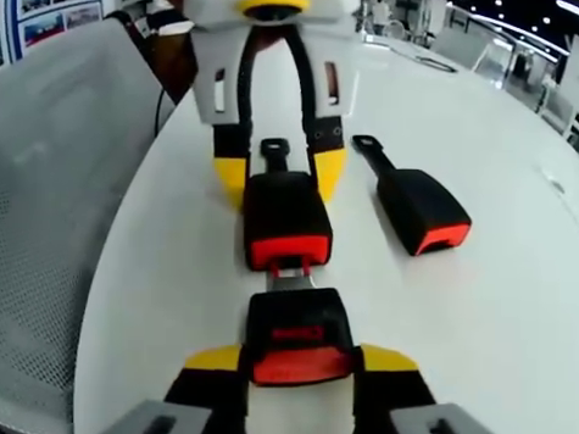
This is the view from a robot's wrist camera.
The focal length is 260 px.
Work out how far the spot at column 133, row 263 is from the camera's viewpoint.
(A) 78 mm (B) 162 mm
B
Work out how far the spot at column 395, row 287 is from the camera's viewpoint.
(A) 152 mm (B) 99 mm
A
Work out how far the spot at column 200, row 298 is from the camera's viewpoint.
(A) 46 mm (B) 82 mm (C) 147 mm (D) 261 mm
C
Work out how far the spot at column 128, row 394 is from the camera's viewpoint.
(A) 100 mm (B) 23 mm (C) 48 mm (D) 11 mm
A
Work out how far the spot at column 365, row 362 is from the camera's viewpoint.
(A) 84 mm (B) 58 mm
A
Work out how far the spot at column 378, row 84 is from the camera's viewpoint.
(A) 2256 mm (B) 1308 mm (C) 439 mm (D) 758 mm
C
